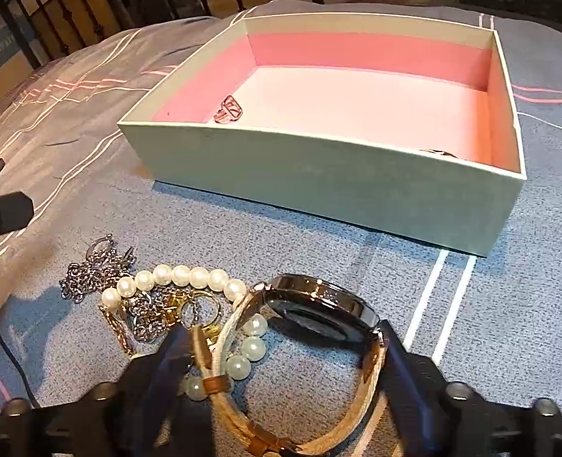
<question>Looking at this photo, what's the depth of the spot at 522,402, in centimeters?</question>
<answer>8.2 centimeters</answer>
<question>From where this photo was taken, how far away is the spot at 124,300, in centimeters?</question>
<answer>13.7 centimeters</answer>
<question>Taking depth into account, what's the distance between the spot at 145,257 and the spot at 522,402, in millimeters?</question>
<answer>187 millimeters</answer>
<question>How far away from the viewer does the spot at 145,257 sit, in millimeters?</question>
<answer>166 millimeters</answer>
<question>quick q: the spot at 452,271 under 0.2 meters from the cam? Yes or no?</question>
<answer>yes</answer>
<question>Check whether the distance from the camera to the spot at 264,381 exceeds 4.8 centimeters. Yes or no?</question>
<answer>yes</answer>
